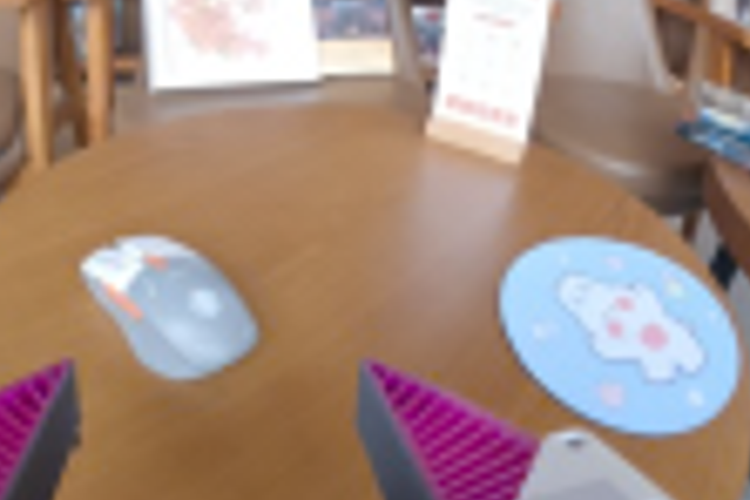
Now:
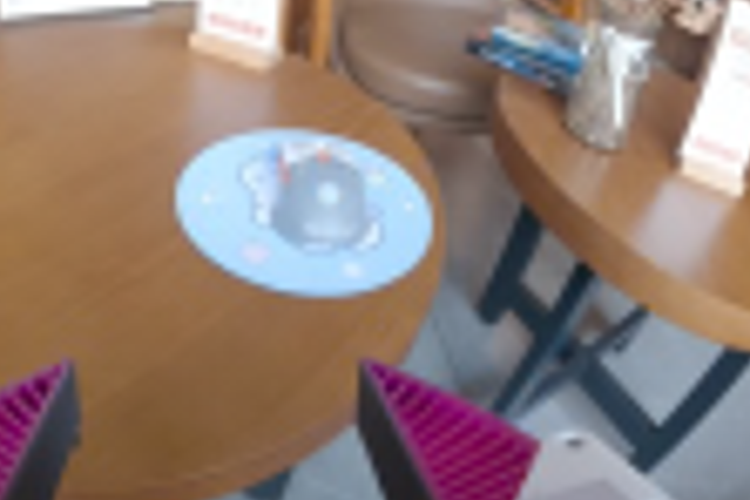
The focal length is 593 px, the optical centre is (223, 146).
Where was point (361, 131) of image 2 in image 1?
[637, 233]
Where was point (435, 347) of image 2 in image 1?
hidden
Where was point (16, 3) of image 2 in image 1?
[172, 72]
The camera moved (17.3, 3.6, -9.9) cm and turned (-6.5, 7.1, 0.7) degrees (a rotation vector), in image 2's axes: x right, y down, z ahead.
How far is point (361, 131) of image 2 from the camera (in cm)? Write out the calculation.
Match in image 1: (637, 233)
Lens distortion: too large to triangulate
Depth ~ 56.1 cm
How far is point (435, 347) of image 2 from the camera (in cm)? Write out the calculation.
Match in image 1: hidden, so can't triangulate
Depth ~ 97.9 cm
